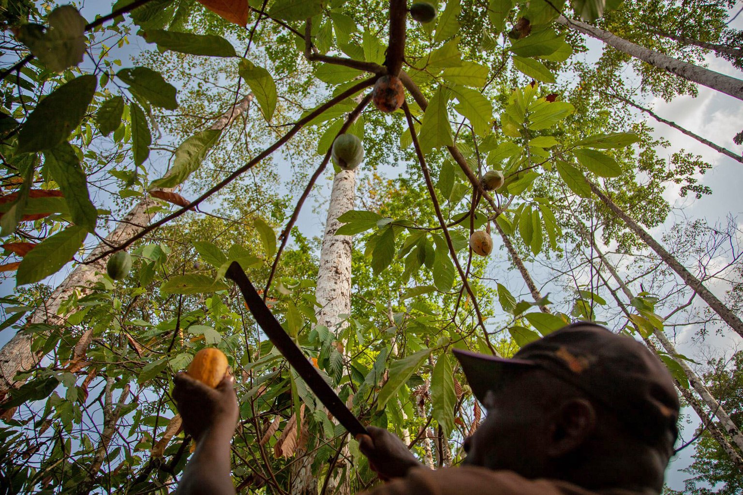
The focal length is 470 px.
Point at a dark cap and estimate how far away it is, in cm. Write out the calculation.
Position in the image: (592, 372)
Edges: (454, 350), (675, 392)
Size in pixels = √((675 - 454)² + (392 - 350)²) = 225 px
Physical size ≈ 25.0 cm
Depth = focal length · physical size / size in pixels = 470 · 25.0 / 225 = 52.2 cm
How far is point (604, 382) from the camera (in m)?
0.508
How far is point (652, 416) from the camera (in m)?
0.495
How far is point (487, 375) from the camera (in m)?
0.589
